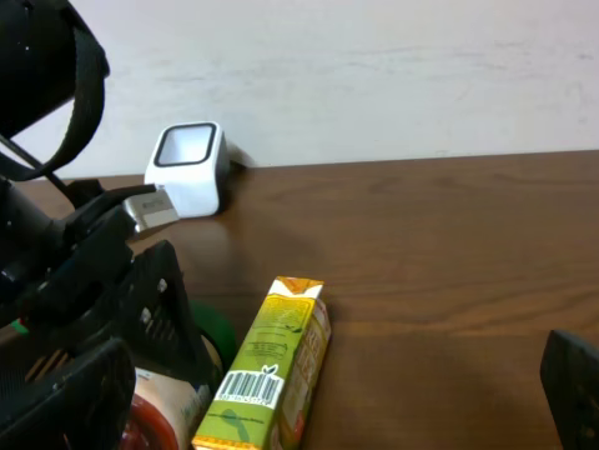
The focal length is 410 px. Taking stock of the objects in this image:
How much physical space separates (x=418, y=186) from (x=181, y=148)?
30.9 cm

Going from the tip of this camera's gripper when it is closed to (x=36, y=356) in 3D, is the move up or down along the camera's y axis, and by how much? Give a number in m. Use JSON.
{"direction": "down", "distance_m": 0.020}

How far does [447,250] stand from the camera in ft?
1.295

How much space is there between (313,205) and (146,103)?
0.303m

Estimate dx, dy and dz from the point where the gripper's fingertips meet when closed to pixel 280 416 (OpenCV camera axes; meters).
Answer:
(-0.017, 0.065, 0.118)

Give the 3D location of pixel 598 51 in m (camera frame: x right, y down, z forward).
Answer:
(0.382, -0.222, 0.484)

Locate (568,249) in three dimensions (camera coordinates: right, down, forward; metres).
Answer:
(0.259, 0.023, 0.369)

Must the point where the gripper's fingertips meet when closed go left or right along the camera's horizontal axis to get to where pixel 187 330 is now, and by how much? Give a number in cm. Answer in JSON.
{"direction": "left", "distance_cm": 6.7}

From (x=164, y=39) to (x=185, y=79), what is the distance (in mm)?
56

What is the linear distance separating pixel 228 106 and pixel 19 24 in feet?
1.395

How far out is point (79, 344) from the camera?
17.0 centimetres

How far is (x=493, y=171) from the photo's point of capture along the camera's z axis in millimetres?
528

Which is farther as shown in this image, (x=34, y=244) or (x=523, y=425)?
(x=523, y=425)

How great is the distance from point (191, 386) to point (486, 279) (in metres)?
0.262

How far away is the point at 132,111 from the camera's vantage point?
619 mm

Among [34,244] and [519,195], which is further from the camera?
[519,195]

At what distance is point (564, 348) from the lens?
0.268ft

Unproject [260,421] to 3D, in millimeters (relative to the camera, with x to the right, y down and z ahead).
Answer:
(-19, 96, 200)

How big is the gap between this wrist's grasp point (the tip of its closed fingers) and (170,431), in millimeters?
143

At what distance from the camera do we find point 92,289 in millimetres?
181

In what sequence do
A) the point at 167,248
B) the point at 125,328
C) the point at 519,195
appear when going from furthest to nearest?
the point at 519,195, the point at 167,248, the point at 125,328

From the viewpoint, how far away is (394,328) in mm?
317

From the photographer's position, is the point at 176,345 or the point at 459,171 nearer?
the point at 176,345

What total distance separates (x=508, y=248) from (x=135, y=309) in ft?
1.123

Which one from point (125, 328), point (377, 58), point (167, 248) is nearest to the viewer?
point (125, 328)

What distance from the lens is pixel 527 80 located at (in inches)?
20.22

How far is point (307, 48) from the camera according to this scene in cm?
53.5
